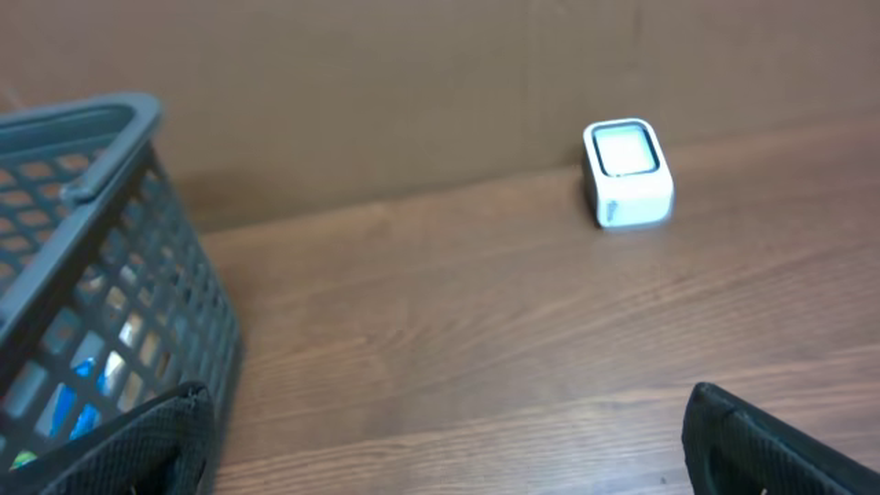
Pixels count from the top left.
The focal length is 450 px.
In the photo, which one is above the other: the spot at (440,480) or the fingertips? the fingertips
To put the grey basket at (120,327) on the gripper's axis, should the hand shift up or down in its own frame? down
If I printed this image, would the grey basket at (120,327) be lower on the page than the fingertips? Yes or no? no
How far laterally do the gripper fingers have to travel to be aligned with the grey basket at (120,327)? left 8.4 inches
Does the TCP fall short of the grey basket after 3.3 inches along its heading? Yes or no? yes
